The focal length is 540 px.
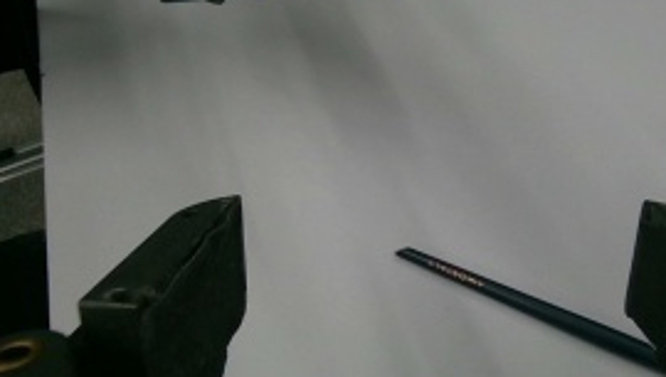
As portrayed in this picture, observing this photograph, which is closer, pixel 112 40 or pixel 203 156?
pixel 203 156

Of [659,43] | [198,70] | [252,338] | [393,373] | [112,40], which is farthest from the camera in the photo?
[112,40]

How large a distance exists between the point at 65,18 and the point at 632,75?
35.2cm

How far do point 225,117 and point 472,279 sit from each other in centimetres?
15.9

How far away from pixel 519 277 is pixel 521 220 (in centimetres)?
2.6

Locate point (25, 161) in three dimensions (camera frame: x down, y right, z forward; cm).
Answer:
(-5.7, -63.7, 117.9)

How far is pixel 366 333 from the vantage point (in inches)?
8.07

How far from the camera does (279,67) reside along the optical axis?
0.305 m

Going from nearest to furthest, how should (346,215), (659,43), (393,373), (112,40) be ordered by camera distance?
(393,373) → (346,215) → (659,43) → (112,40)

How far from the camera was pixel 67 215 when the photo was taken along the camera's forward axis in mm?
272

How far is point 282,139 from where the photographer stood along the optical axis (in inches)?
10.76

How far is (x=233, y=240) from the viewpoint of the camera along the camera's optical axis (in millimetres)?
90

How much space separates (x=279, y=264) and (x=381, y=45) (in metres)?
0.141

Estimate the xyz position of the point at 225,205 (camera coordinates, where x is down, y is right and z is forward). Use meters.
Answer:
(0.003, -0.018, 0.092)

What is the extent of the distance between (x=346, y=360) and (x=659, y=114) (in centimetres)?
17.9

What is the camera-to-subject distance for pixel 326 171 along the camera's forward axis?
25.6 centimetres

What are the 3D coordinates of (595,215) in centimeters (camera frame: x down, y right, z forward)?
(1.1, 10.9, 21.2)

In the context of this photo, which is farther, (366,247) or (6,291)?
(6,291)

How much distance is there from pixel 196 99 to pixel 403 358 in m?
0.185

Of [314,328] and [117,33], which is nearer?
[314,328]

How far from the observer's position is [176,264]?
7.4 centimetres

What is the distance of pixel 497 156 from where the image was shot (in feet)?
0.787

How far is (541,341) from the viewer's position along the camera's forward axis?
188mm
